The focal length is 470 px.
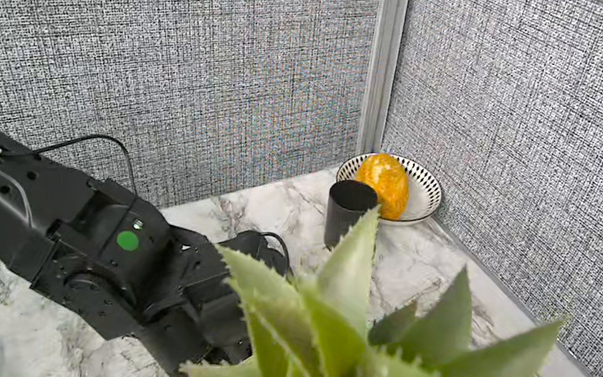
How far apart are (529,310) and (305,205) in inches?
17.16

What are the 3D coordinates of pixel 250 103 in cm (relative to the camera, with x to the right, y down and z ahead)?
(-9.5, -15.5, 91.5)

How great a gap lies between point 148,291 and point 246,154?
0.627m

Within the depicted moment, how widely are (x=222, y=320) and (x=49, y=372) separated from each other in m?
0.393

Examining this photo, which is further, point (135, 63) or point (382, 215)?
point (382, 215)

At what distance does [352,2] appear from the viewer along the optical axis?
0.891 metres

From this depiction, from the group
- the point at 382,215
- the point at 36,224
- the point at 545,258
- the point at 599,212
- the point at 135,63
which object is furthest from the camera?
the point at 382,215

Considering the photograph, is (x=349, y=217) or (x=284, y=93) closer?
(x=349, y=217)

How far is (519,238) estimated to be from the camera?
766 mm

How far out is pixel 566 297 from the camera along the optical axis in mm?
702

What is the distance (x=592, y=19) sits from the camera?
1.905ft

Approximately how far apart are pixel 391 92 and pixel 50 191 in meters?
0.794

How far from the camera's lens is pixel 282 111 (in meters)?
0.958

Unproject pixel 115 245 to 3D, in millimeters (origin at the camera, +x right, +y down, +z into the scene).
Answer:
(-130, 37, 351)

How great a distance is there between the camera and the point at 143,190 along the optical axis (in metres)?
0.919

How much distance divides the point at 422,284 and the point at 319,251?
0.184 meters

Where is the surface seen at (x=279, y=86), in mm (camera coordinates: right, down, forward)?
(-39, -189, 926)

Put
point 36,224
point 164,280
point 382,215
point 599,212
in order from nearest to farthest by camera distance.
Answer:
point 36,224 < point 164,280 < point 599,212 < point 382,215

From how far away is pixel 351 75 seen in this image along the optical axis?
3.226ft

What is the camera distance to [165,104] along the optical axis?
2.774 feet

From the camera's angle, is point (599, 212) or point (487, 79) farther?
point (487, 79)

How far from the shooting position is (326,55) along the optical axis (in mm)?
932

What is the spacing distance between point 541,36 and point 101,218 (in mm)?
627
